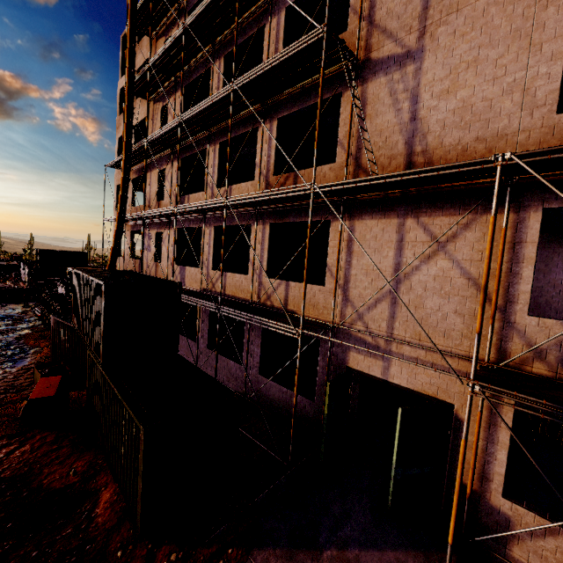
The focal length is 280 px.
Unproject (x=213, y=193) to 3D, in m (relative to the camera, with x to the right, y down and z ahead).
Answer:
(-3.39, -4.35, 13.99)

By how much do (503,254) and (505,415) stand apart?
3.47m

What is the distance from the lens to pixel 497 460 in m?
6.17

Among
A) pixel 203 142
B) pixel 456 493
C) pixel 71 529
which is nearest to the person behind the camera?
pixel 456 493

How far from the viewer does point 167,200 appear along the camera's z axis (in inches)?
692

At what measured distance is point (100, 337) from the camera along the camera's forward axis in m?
8.91

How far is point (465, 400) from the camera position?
6.58 meters

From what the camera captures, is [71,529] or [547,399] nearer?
[547,399]

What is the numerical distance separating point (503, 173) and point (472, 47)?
3397 millimetres

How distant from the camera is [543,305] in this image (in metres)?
11.5

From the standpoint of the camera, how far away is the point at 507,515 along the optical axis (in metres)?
6.05

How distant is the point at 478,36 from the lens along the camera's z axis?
6410mm

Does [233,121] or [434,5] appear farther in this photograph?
[233,121]

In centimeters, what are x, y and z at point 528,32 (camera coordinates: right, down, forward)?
(510, -515, 581)

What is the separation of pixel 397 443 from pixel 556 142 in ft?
23.4

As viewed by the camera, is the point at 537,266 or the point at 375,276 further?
the point at 537,266

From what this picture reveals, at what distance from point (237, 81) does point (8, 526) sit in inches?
541

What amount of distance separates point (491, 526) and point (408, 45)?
11.8 m

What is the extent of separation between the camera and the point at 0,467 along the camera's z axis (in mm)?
7910

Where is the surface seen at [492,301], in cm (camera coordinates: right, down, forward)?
(466, 44, 623)

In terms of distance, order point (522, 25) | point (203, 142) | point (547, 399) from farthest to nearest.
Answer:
point (203, 142), point (522, 25), point (547, 399)

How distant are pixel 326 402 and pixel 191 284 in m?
10.5

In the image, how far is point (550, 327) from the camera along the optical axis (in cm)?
559
